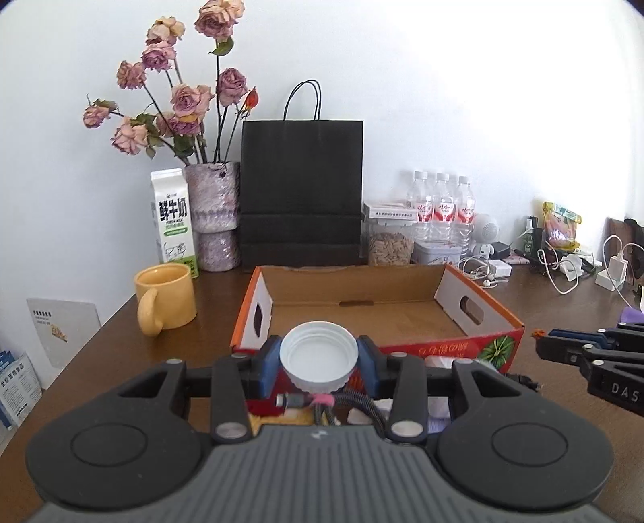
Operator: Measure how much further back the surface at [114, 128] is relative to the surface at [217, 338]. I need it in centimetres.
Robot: My estimate is 20.4 centimeters.
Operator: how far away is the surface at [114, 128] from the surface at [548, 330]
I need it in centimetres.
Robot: Around 108.0 centimeters.
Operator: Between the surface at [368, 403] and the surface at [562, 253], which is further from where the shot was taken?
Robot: The surface at [562, 253] is deeper.
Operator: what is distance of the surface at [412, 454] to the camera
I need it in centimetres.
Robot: 5.1 centimeters.
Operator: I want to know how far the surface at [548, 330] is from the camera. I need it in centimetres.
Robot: I'd say 40.1 centimeters.
